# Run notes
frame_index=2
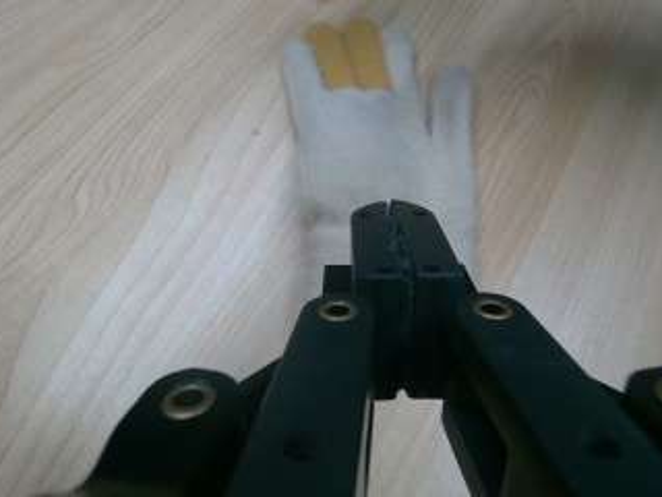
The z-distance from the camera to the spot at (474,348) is 67 millimeters.
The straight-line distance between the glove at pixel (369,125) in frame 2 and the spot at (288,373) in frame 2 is 184 millimeters.
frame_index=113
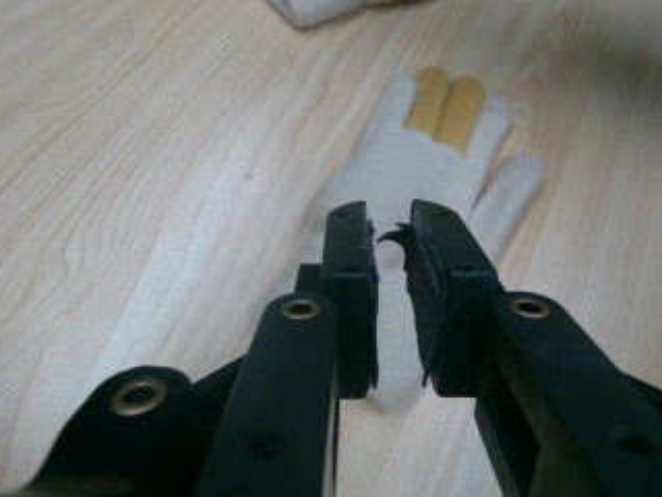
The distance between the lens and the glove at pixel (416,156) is 247 millimeters.
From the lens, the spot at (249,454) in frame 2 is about 50 millimeters away.
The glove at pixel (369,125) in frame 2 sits 227 millimeters from the camera.
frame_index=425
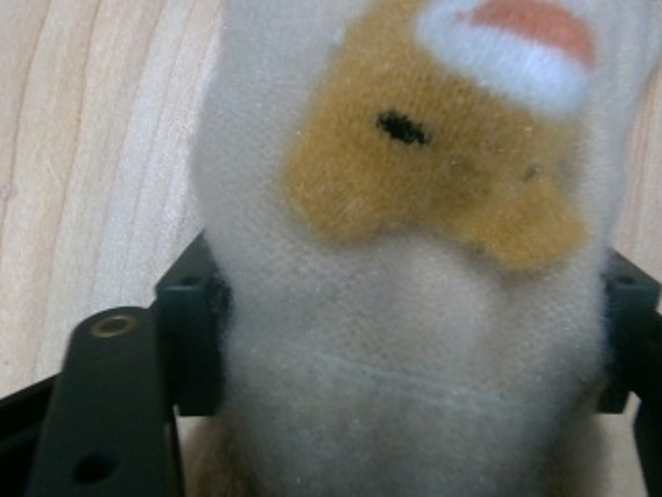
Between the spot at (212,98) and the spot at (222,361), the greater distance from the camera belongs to the spot at (212,98).
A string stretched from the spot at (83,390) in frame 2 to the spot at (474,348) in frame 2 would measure 173 millimeters.
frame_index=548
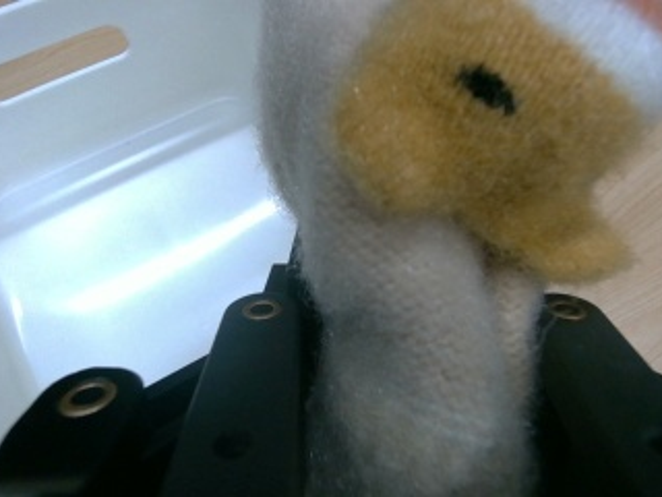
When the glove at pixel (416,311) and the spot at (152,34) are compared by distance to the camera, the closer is the glove at pixel (416,311).
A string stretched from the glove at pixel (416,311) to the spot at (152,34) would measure 238 millimeters.
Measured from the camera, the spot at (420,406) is 62 millimeters away.
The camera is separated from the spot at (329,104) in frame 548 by 61 millimeters.
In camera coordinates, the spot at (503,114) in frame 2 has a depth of 254 millimeters.
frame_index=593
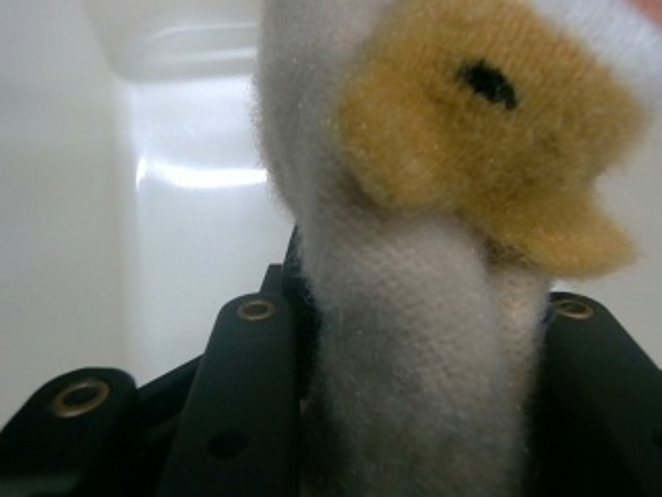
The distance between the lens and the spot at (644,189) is 212 millimeters.
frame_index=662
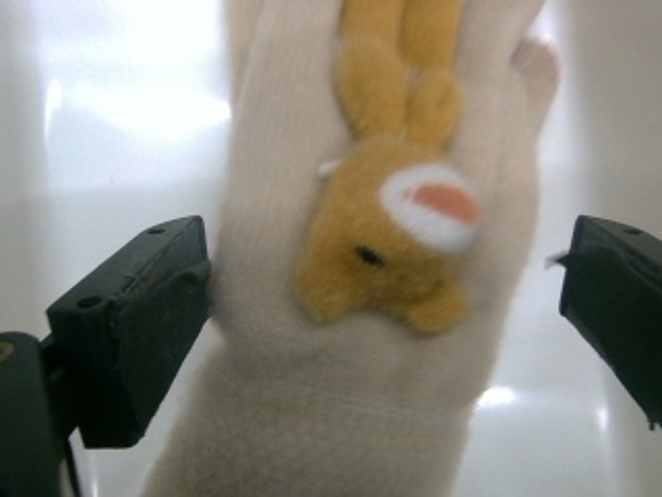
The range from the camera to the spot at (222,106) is 155 millimeters.
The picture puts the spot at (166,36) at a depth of 155 millimeters.
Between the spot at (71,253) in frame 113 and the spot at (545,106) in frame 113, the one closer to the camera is the spot at (71,253) in frame 113.
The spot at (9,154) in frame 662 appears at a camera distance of 149 millimeters.
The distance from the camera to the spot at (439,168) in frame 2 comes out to 233 millimeters.
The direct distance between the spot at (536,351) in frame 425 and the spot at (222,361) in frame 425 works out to 49 millimeters.
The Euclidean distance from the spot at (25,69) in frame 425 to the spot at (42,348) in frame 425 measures 72 millimeters.
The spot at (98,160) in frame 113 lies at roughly 240 millimeters from the camera.
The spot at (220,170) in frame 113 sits 242 millimeters from the camera.
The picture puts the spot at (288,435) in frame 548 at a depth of 53 millimeters.
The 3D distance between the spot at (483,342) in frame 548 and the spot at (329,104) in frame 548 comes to 39 millimeters.
